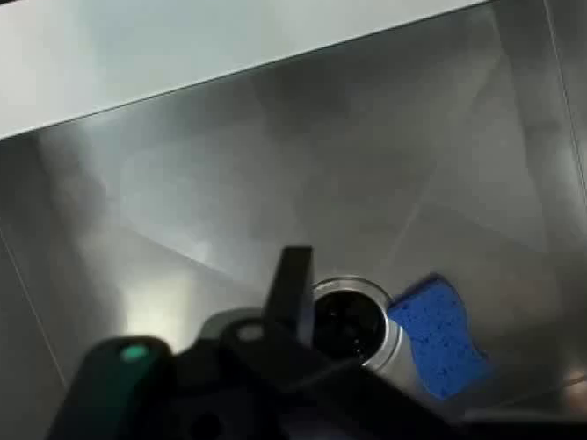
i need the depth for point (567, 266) ~0.660 meters.
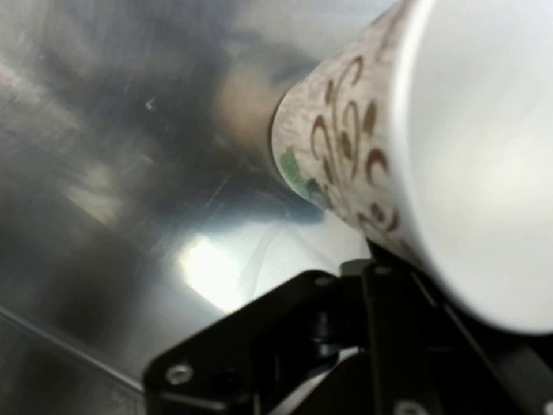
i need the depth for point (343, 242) ~0.208 meters.
